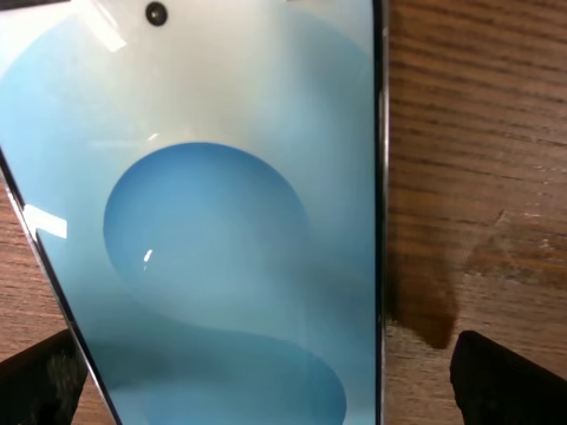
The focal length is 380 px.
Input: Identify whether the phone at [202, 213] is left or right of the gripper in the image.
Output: left
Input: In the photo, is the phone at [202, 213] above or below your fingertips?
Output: above
